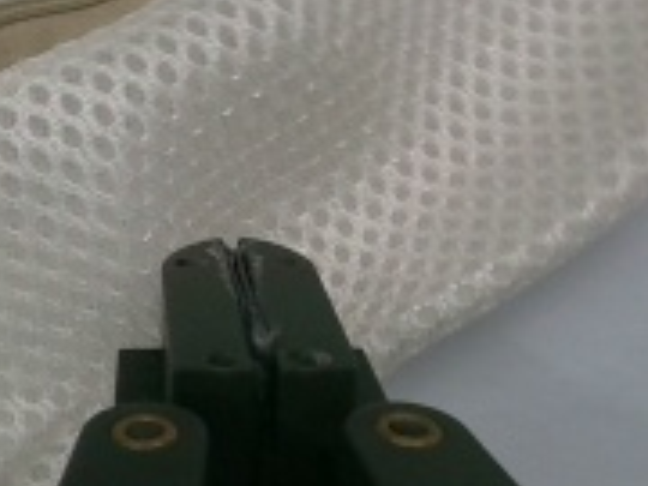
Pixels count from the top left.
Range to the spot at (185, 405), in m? approx. 0.078 meters
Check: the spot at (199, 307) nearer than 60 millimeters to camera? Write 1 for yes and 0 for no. 0
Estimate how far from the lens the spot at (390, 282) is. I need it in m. approx. 0.126 meters
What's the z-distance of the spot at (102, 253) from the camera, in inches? approx. 4.4 inches
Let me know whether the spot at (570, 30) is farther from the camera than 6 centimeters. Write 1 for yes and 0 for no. 1
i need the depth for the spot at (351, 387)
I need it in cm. approx. 8.0 centimeters
